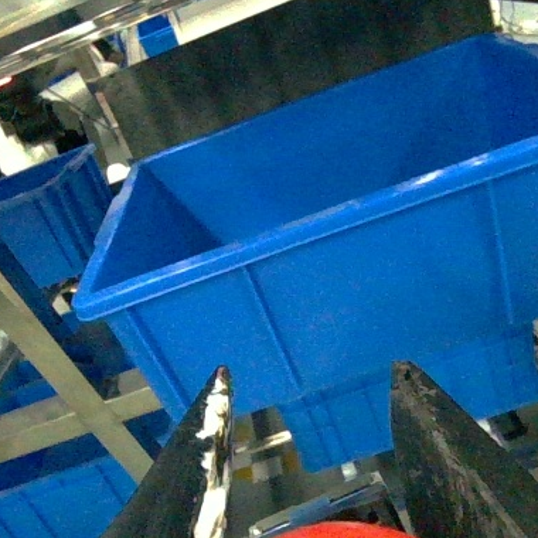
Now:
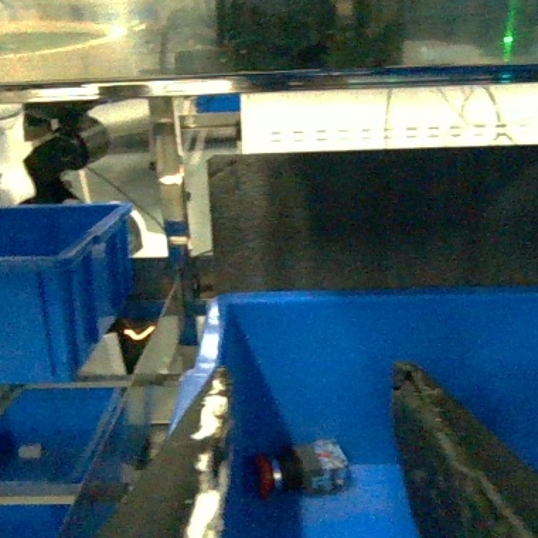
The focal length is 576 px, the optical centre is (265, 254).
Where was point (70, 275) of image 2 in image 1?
[57, 196]
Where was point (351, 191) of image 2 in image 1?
[191, 68]
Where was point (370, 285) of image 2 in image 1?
[226, 124]
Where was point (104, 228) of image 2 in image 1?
[74, 162]
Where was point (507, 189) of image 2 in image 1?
[284, 34]
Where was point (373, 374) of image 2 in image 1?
[249, 180]
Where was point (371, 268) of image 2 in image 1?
[223, 113]
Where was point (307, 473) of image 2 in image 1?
hidden
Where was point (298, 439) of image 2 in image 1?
[222, 238]
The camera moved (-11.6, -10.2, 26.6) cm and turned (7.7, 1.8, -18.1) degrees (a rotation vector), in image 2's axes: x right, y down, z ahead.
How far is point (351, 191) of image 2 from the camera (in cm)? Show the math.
Same point in image 1: (191, 68)
Lens distortion: small
Without the rotation = (191, 68) rotated by (-7.7, -1.8, 18.1) degrees = (223, 133)
Parallax in x = 223 - 351 = -128 px
Pixels from centre = 223 - 265 = -42 px
Depth = (focal length × move right - pixels from centre × move ahead) / parallax = (576 × (-11.6) - (-42) × 26.6) / (-128) = (-6681.6 - (-1117.2)) / (-128) = -5564.4 / (-128) = 43.5 cm
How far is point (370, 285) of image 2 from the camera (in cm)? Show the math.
Same point in image 1: (226, 124)
Lens distortion: small
Without the rotation = (226, 124) rotated by (-7.7, -1.8, 18.1) degrees = (239, 194)
Parallax in x = 239 - 370 = -131 px
Pixels from centre = 239 - 265 = -26 px
Depth = (focal length × move right - pixels from centre × move ahead) / parallax = (576 × (-11.6) - (-26) × 26.6) / (-131) = (-6681.6 - (-691.6)) / (-131) = -5990 / (-131) = 45.7 cm
